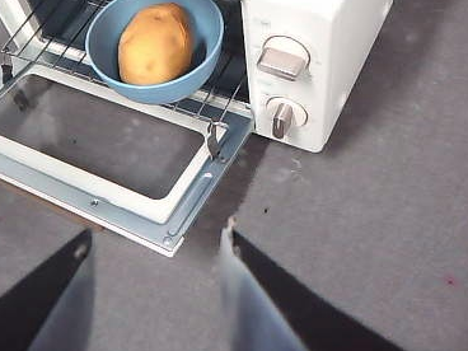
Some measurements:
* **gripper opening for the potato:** 6.4 cm.
